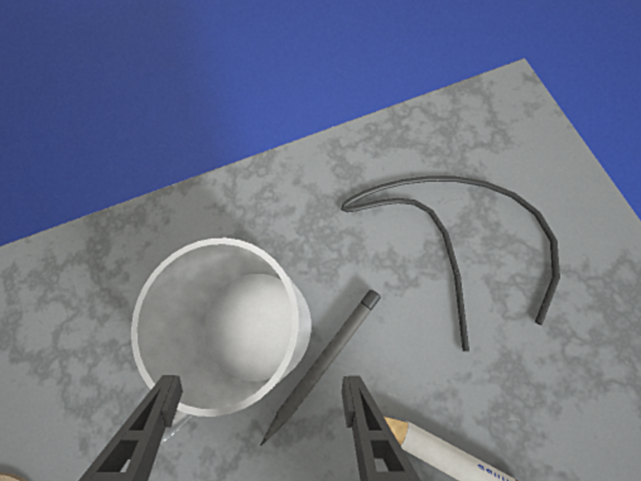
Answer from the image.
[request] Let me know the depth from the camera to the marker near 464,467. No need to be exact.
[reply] Estimated at 208 mm.
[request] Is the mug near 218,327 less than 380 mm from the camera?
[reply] Yep.
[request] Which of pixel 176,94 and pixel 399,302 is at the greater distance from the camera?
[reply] Pixel 176,94 is further away.
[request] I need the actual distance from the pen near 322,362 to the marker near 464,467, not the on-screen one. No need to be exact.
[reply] It's about 102 mm.
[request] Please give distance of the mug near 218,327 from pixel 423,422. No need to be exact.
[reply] ~156 mm
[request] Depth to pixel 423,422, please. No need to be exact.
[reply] Maybe 230 mm.
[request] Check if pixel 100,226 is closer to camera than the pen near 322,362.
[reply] Nope.
